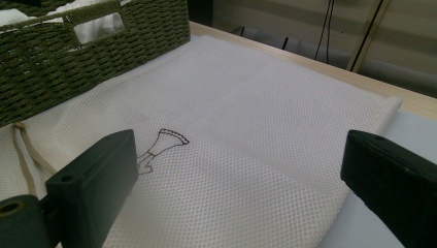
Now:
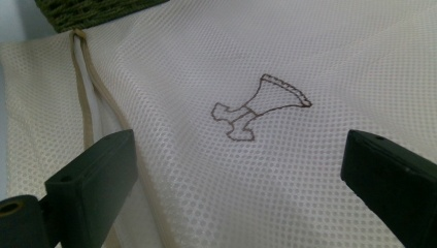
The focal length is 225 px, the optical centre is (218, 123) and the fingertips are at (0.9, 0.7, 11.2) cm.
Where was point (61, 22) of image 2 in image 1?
[1, 118]
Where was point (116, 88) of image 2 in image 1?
[53, 158]
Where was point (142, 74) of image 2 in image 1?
[72, 145]
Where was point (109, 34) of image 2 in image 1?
[44, 121]
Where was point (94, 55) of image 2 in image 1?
[33, 138]
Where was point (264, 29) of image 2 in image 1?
[161, 98]
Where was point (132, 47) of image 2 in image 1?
[63, 127]
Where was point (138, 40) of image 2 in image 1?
[69, 122]
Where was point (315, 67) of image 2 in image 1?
[194, 118]
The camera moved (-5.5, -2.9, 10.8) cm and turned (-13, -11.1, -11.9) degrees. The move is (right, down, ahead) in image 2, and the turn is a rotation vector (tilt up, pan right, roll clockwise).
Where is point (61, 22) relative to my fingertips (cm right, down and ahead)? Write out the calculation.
Same point in image 1: (1, 118)
Lens distortion: small
With the camera's turn undone = (1, 118) rotated by (13, 11.1, 11.9) degrees = (74, 34)
Disparity in x = 74 - 61 = 13 px
Pixels from centre = 74 - 218 = -144 px
Depth = (focal length * move right - pixels from centre * move ahead) / disparity = (225 * (-5.5) - (-144) * 10.8) / 13 = (-1237.5 - (-1555.2)) / 13 = 317.7 / 13 = 24.4 cm
Right of the camera: about -17.3 cm
Down from the camera: about -11.1 cm
From the fingertips = (right, down, depth) - fingertips = (-17.3, -11.1, 24.4) - (0.9, 0.7, 11.2) = (-18.2, -11.8, 13.2) cm
Would the fingertips close on that exact spot? no
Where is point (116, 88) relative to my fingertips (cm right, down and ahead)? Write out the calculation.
Same point in image 1: (53, 158)
Lens distortion: small
With the camera's turn undone = (53, 158) rotated by (13, 11.1, 11.9) degrees = (113, 79)
Disparity in y = 79 - 88 = -9 px, too small to triangulate
Depth: about 19.8 cm
Right of the camera = (x - centre x) * depth / focal length = (116 - 218) * 19.8 / 225 = -9.0 cm
Down from the camera = (y - centre y) * depth / focal length = (88 - 123) * 19.8 / 225 = -3.1 cm
From the fingertips = (right, down, depth) - fingertips = (-9.0, -3.1, 19.8) - (0.9, 0.7, 11.2) = (-9.9, -3.8, 8.6) cm
Would the fingertips close on that exact spot? no
